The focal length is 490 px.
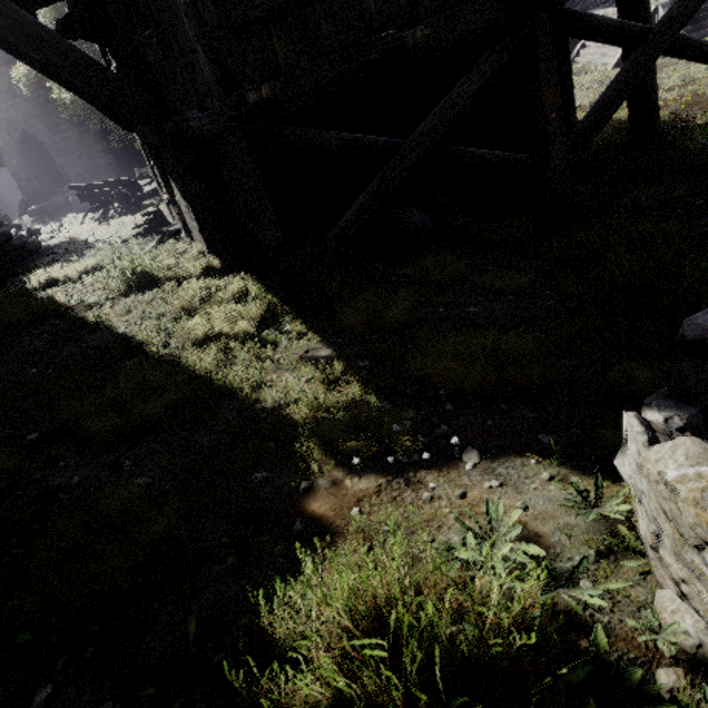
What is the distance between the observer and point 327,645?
195cm

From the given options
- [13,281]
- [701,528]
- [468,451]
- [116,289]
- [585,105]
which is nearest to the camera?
[701,528]

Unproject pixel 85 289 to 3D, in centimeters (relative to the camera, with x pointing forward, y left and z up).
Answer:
(838, 487, 117)

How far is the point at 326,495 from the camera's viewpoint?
2861 millimetres

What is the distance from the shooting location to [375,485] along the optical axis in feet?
9.54

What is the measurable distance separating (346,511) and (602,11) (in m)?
25.4

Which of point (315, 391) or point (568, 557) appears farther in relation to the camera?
point (315, 391)

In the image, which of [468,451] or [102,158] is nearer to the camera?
[468,451]

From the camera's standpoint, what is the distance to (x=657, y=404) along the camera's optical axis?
2.40 metres

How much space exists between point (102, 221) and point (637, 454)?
1803cm

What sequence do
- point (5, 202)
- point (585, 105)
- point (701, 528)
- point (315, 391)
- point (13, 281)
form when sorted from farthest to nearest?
point (5, 202) > point (585, 105) > point (13, 281) > point (315, 391) > point (701, 528)

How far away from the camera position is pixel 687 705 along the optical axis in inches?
67.0

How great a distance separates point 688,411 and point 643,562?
669mm

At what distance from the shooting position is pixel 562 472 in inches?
112

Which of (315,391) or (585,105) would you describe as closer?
(315,391)

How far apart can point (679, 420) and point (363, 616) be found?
5.11ft

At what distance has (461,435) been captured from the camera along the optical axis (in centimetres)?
328

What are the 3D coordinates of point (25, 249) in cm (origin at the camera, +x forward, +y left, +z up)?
(1237, 893, 284)

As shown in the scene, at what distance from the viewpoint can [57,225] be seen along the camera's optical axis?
64.0 ft

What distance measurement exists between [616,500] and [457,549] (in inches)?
31.7

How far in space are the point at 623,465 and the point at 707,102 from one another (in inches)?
577

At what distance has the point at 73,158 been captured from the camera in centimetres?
2820

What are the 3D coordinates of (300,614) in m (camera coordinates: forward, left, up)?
(1.99, 0.23, -1.02)
